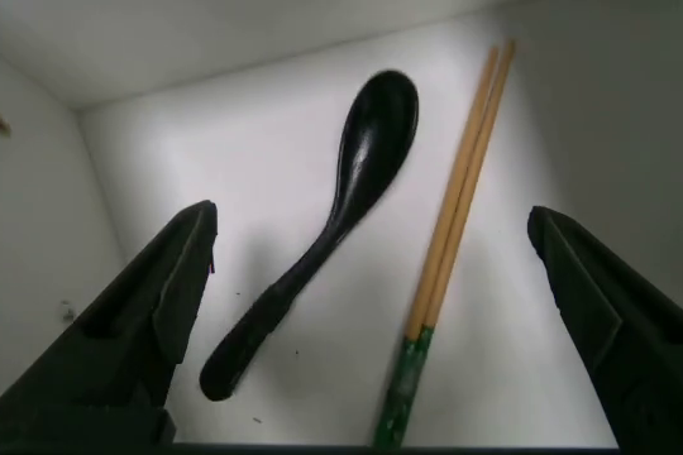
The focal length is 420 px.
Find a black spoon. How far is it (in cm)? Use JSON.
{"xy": [381, 119], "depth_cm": 19.1}
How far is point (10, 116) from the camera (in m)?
0.148
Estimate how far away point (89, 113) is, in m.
0.193
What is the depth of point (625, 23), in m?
0.226
